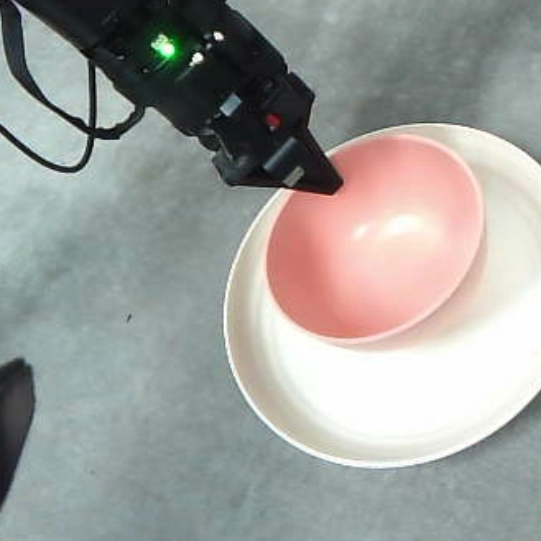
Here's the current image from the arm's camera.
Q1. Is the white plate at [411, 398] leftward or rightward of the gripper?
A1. right

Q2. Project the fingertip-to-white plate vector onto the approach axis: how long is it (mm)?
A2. 213 millimetres

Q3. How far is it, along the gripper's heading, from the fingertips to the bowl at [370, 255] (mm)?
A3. 289 millimetres

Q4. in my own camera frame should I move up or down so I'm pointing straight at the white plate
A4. down

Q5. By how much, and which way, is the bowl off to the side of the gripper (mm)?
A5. 38 millimetres right

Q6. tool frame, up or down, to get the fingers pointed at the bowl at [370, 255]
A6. down

